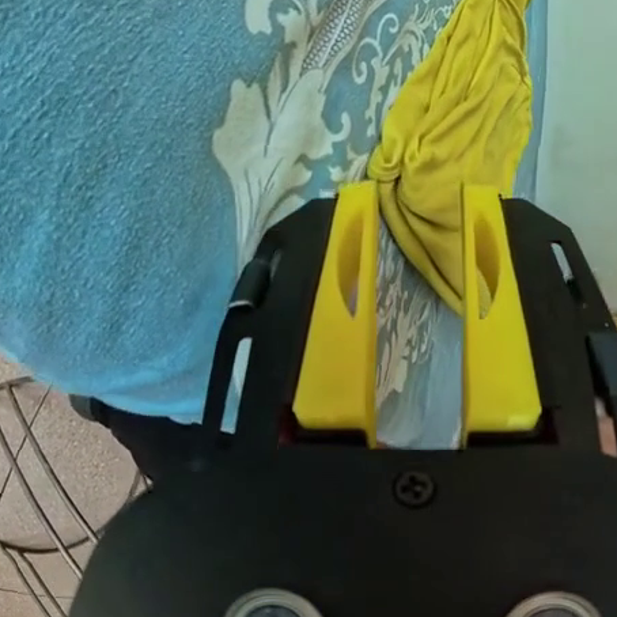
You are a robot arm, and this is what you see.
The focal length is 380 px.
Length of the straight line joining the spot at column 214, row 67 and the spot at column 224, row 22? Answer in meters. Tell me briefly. Close to 0.018 m.
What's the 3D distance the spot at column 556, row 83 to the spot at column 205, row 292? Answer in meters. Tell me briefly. approx 1.369 m
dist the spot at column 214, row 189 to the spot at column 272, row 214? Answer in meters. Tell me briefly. Best guess: 0.040 m.
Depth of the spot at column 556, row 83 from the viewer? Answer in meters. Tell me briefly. About 0.934 m from the camera.
